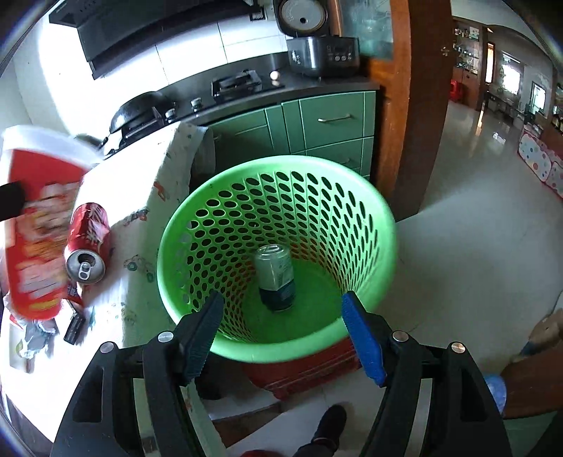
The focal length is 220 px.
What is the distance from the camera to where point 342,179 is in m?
0.27

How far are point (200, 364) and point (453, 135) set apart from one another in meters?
2.94

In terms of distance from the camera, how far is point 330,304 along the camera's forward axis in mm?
388

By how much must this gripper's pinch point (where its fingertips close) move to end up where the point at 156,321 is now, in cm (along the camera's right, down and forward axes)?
(-14.7, 5.9, 8.2)

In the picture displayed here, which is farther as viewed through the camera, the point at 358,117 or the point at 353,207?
the point at 358,117

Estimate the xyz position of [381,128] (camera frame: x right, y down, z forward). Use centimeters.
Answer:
(43.9, -48.6, 78.3)

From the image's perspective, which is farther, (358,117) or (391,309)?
(391,309)

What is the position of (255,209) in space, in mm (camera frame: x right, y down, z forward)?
(-43, -51, 361)

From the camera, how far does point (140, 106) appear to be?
25.12 inches

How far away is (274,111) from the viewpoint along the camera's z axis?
25.07 inches

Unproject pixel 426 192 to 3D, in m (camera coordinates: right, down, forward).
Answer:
(1.014, -0.329, 1.233)

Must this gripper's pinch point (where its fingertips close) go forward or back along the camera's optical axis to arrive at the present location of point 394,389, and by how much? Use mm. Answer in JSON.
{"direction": "back", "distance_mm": 83}

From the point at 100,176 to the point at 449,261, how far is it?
5.023 feet

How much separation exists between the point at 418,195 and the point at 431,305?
58.8 cm

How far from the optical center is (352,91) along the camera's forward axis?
2.088 feet

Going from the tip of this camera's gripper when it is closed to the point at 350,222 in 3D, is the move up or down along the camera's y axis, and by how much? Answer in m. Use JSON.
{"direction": "up", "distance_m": 0.060}

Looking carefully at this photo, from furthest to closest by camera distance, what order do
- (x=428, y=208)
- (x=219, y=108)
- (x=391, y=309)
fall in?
1. (x=428, y=208)
2. (x=391, y=309)
3. (x=219, y=108)

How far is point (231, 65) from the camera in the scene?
0.83m

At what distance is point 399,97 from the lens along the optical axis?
591mm

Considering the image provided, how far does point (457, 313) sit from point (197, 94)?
5.591 ft

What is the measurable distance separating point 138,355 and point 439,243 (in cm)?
133.3

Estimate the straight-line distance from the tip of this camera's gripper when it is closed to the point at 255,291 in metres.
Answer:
0.32

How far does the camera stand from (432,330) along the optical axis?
73.5 cm

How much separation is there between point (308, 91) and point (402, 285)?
0.92 m

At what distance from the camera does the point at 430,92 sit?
53.8 centimetres

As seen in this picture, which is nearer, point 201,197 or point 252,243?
point 201,197

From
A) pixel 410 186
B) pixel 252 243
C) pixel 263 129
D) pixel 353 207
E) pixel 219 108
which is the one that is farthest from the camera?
pixel 410 186
